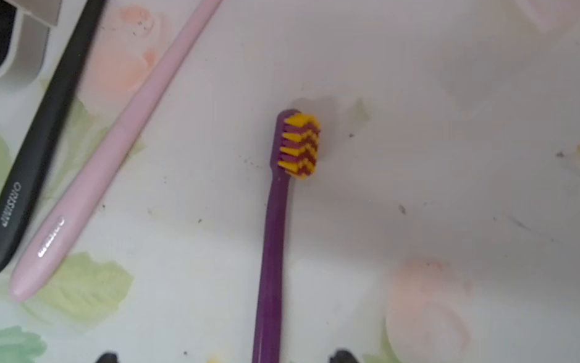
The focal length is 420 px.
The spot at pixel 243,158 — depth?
175 mm
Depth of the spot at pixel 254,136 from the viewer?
174 mm
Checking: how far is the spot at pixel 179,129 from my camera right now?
172 mm
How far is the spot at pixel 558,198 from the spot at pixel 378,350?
89 mm
